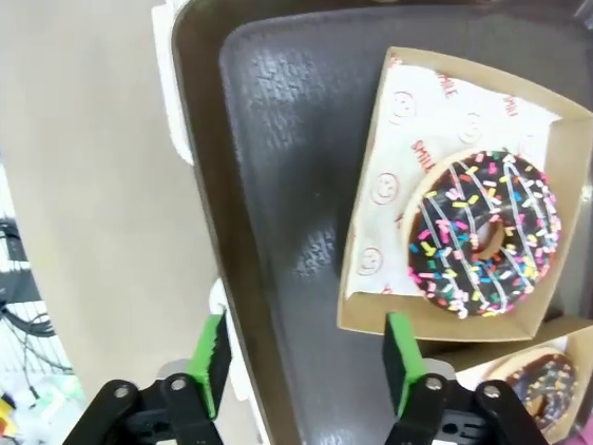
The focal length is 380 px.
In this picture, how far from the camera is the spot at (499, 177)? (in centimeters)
17.5 centimeters
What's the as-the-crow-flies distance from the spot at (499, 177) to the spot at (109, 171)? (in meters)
0.385 meters
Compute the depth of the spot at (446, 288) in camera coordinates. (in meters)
0.190 meters
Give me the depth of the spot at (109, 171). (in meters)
0.394 meters
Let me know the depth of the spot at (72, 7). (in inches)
13.2 inches
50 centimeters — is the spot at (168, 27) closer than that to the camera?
yes
